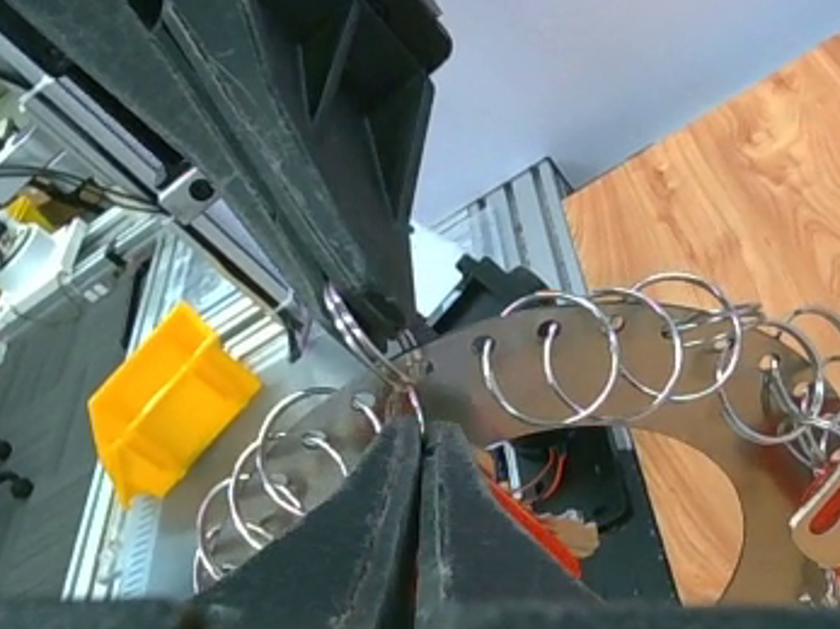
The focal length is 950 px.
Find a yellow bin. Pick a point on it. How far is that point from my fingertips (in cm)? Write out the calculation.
Where the fingertips would meet: pixel (423, 444), depth ≈ 14.9 cm
Yellow bin: pixel (177, 388), depth ≈ 87.2 cm
Ahead = object depth − fingertip depth = 87.2 − 14.9 = 72.3 cm
Right of the fingertips ≈ -25.9 cm
Down from the fingertips ≈ 4.3 cm
Straight-line distance = √(ahead² + right² + down²) = √(72.3² + (-25.9)² + 4.3²) = 76.9 cm
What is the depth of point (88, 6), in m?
0.164
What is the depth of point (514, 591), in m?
0.081
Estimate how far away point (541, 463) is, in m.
0.638
